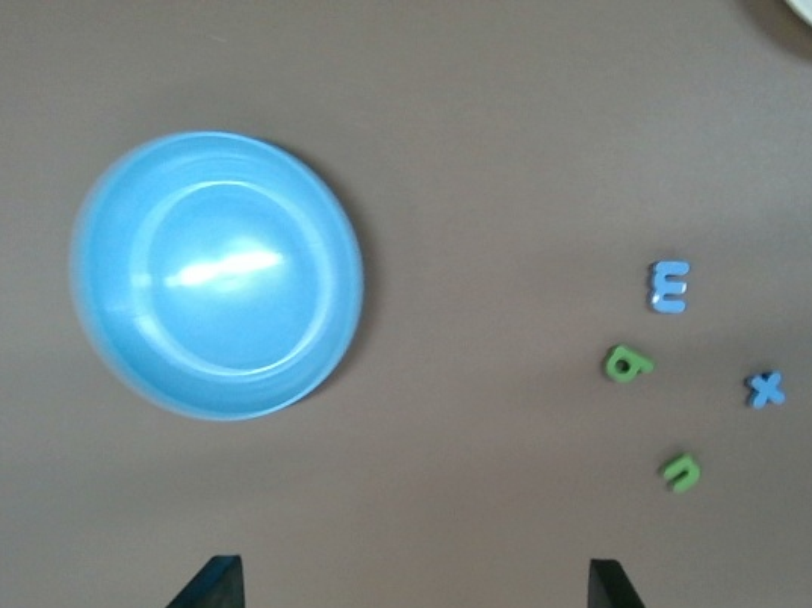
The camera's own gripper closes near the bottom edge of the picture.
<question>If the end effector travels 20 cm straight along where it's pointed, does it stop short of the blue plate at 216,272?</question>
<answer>Yes</answer>
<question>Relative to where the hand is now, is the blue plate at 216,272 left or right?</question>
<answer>Left</answer>
